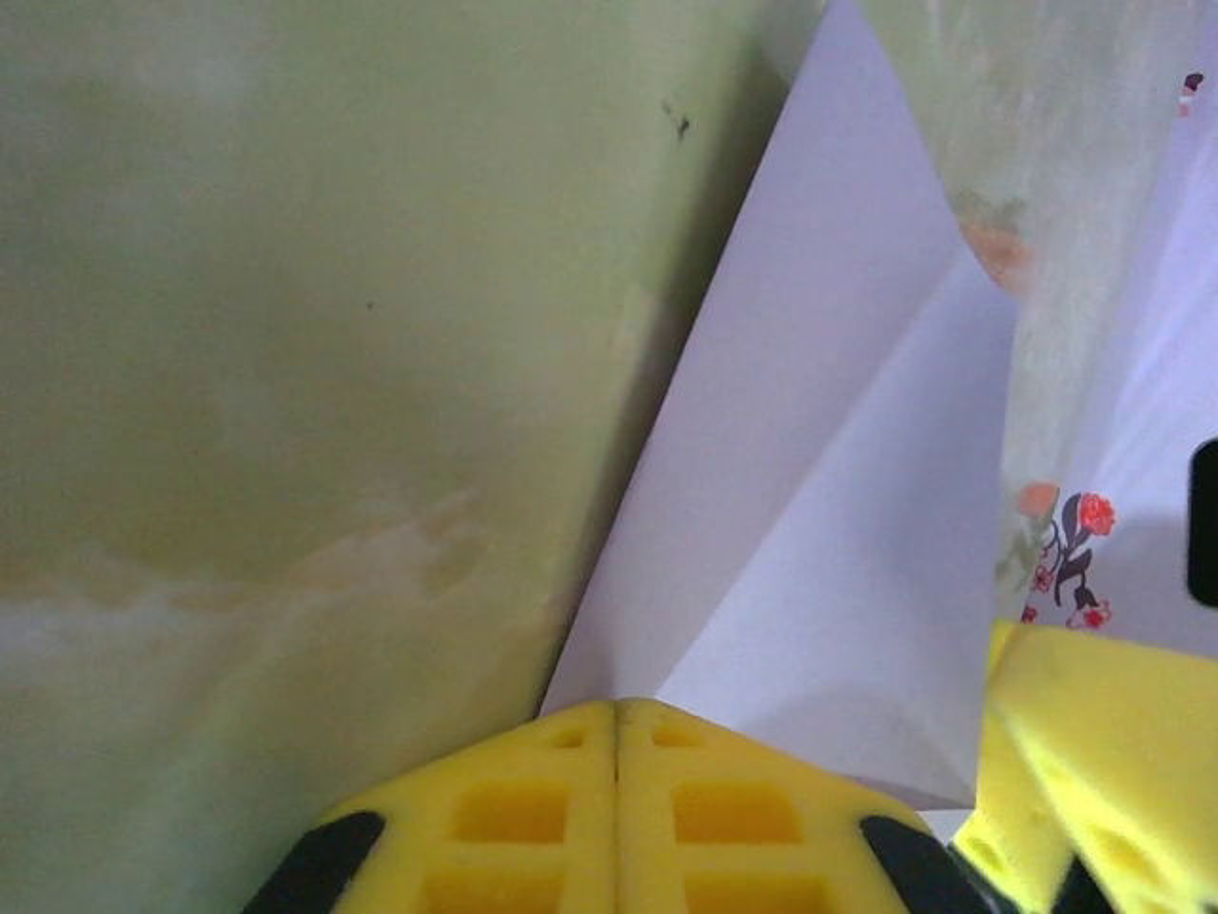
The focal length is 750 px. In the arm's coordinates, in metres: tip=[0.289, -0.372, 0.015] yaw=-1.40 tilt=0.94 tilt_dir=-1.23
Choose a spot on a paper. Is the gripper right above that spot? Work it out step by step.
Paper: pixel (792, 589)
Going straight down, the gripper lands at: (617, 690)
Gap right in the image ≈ 0.035 m
Gap up in the image ≈ 0.002 m
Image right, in the arm's axes = (cos(yaw), sin(yaw)) = (cos(-1.40), sin(-1.40)) = (0.170, -0.985)
Image up, in the arm's axes = (-sin(yaw), cos(yaw)) = (0.985, 0.170)
Move = gap right × image right + gap up × image up = 0.035 × (0.170, -0.985) + 0.002 × (0.985, 0.170) = (0.008, -0.034) m
New position = tip + move = (0.289, -0.372) + (0.008, -0.034) = (0.297, -0.406) m
Distance to move = √(0.008² + (-0.034)²) = 0.035 m
Lined up (within 0.02 m)? 0.035 ≥ 0.02, so no
